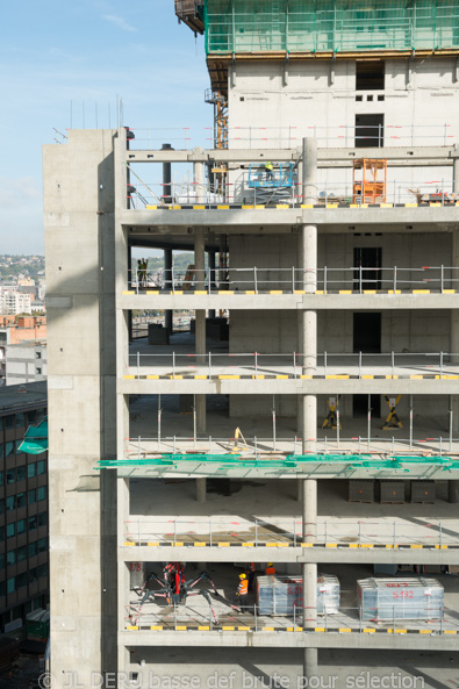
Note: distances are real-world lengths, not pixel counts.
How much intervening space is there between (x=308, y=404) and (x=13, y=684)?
31649 mm

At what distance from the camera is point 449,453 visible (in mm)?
20318

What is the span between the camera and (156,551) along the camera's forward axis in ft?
64.4

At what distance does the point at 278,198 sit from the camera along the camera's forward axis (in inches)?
872

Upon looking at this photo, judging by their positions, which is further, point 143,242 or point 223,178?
point 143,242

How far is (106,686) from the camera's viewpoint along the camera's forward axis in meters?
21.3

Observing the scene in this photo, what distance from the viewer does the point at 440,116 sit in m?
23.8

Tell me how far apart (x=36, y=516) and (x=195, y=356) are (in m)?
36.0

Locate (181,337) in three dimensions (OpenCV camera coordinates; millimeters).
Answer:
(-2618, -382, 34159)

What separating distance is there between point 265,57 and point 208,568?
1973 centimetres

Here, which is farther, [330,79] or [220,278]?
[220,278]

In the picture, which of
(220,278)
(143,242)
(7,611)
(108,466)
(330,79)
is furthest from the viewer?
(7,611)

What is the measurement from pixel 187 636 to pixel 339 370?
386 inches

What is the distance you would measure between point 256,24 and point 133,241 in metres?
11.0

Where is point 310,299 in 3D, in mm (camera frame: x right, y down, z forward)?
(2522, -1405, 19280)

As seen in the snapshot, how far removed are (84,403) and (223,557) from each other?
6767mm

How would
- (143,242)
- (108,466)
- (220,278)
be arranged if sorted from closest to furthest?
(108,466) → (143,242) → (220,278)

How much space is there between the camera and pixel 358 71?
24.9 m

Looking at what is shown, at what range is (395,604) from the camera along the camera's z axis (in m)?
20.1

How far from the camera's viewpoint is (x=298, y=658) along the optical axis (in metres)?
21.7

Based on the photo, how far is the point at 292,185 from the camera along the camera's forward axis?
21.9m

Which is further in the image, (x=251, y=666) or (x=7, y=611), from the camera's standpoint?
(x=7, y=611)

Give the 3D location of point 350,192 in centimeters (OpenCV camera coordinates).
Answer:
(467, -588, 2403)
